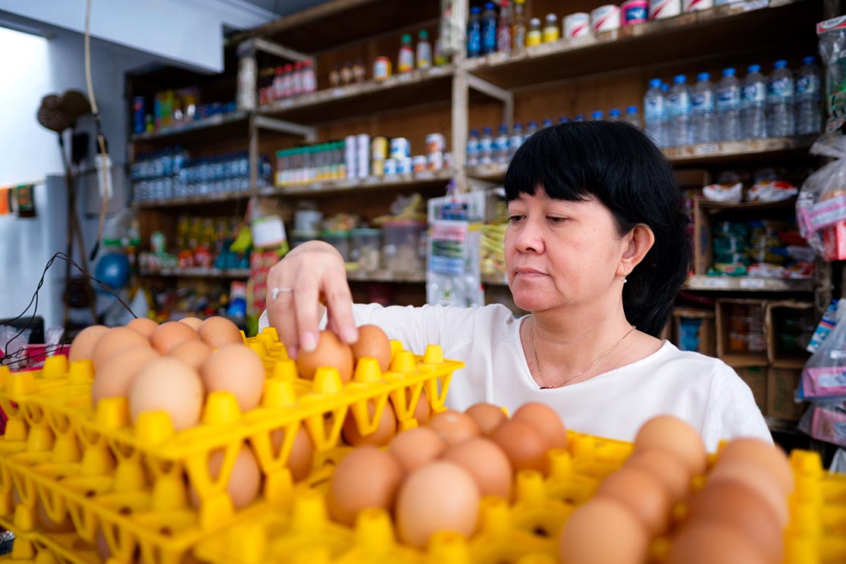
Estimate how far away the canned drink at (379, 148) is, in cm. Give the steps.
Opposite edges: (379, 135), (379, 160)
Actual size ≈ 13.0 cm
Size in the image = 160 - 135 = 25 px
Focal length ≈ 540 px
Depth = focal length × actual size / size in the image = 540 × 13.0 / 25 = 280.8 cm
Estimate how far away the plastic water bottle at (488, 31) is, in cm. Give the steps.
Opposite edges: (489, 2), (488, 53)
Actual size ≈ 24.0 cm
Size in the image = √((489 - 488)² + (53 - 2)²) = 51 px
Depth = focal length × actual size / size in the image = 540 × 24.0 / 51 = 254.1 cm
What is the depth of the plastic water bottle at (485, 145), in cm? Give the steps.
Opposite edges: (486, 127), (485, 164)
Actual size ≈ 17.7 cm
Size in the image = √((486 - 485)² + (164 - 127)²) = 37 px
Depth = focal length × actual size / size in the image = 540 × 17.7 / 37 = 258.3 cm
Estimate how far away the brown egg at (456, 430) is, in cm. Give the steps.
Opposite edges: (435, 432), (472, 418)
Actual size ≈ 4.2 cm
Size in the image = √((472 - 435)² + (432 - 418)²) = 40 px
Depth = focal length × actual size / size in the image = 540 × 4.2 / 40 = 56.7 cm
